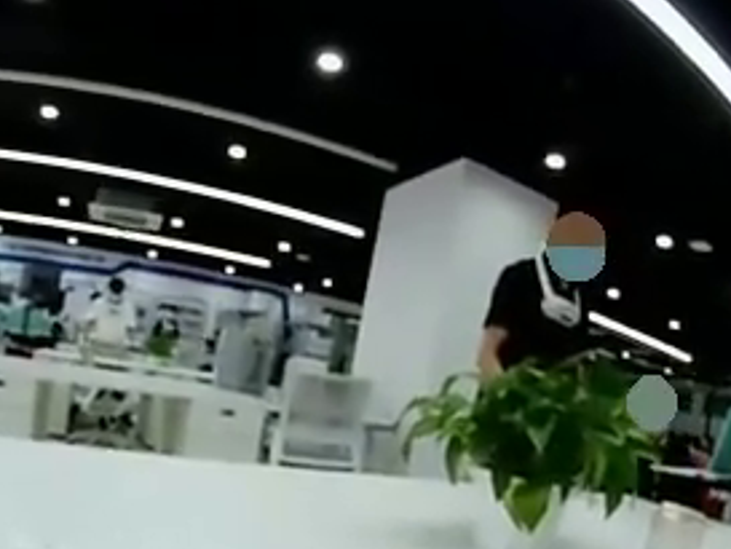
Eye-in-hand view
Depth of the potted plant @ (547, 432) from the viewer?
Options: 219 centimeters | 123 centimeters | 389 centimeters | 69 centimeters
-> 69 centimeters
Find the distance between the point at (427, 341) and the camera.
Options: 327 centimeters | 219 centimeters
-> 327 centimeters
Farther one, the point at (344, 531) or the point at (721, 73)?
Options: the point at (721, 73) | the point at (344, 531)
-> the point at (721, 73)
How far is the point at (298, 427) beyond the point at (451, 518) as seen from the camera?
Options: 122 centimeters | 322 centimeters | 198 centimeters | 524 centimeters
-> 198 centimeters
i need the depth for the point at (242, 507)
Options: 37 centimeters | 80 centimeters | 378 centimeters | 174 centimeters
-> 80 centimeters
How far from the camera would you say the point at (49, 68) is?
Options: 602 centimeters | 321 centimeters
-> 321 centimeters
